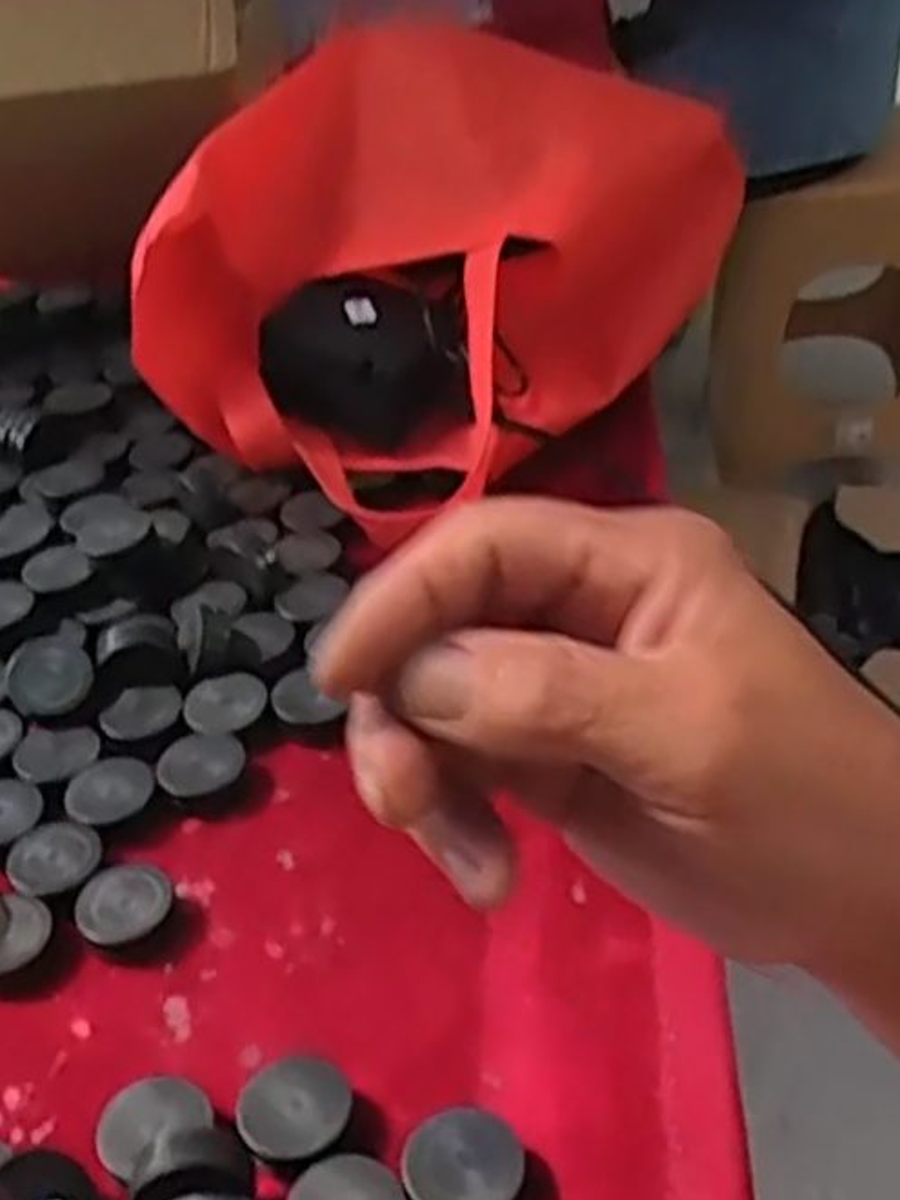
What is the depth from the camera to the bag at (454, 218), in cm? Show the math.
Opposite edges: (577, 63), (258, 471)
Actual size parallel to the image plane ≈ 27.2 cm
Apparent size = √((577 − 258)² + (471 − 63)²) = 518 px
Focal length ≈ 1300 px
Depth = focal length × actual size ÷ apparent size = 1300 × 27.2 ÷ 518 = 68.3 cm
